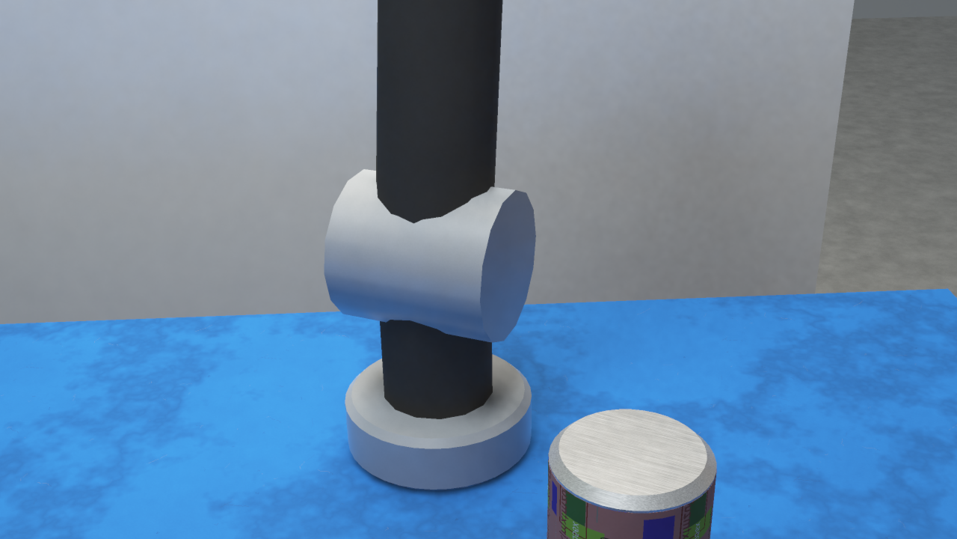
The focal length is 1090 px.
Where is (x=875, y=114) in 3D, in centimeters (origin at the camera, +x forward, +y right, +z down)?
(378.8, 138.4, -53.8)

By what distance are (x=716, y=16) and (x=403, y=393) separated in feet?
1.85

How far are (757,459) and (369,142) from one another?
542 mm

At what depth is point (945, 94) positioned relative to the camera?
398.7cm

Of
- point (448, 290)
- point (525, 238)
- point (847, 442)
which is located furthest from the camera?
point (847, 442)

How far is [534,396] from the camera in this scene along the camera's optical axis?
2.266 ft

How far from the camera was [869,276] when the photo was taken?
104.63 inches

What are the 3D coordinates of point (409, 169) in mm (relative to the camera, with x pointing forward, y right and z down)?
(553, -35, -51)

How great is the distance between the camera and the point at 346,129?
1.03 metres

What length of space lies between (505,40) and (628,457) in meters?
0.65

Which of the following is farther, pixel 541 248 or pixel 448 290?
pixel 541 248

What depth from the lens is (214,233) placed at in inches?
42.26

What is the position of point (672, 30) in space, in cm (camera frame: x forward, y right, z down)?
(100.8, 18.0, -22.1)

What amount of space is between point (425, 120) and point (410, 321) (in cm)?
11.0

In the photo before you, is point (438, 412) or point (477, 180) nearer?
point (477, 180)

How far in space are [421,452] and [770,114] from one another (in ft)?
2.00

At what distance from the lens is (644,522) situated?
404mm

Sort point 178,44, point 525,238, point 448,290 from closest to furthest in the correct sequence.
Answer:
1. point 448,290
2. point 525,238
3. point 178,44

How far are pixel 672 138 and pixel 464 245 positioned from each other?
1.819 ft

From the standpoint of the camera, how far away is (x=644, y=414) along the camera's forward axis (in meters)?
0.45

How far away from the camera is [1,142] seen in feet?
3.35

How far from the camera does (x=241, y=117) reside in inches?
40.30
